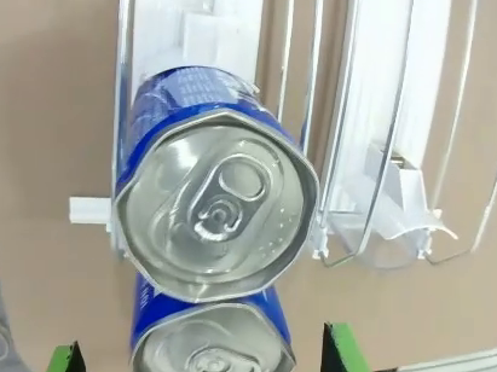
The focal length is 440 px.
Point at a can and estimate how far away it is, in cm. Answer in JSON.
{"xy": [214, 355], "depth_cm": 13.1}
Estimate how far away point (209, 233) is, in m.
0.110
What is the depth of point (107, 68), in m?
0.223
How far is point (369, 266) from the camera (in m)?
0.298
